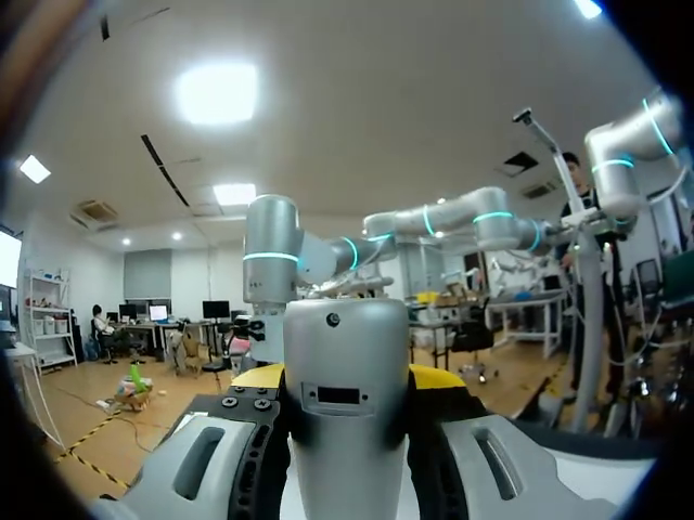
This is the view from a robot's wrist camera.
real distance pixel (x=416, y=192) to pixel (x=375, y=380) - 381 centimetres.
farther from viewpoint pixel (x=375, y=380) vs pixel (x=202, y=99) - Pixel (x=202, y=99).
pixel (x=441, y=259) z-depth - 542 centimetres.
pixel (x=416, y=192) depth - 350 centimetres.
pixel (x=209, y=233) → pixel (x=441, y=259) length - 529 centimetres.
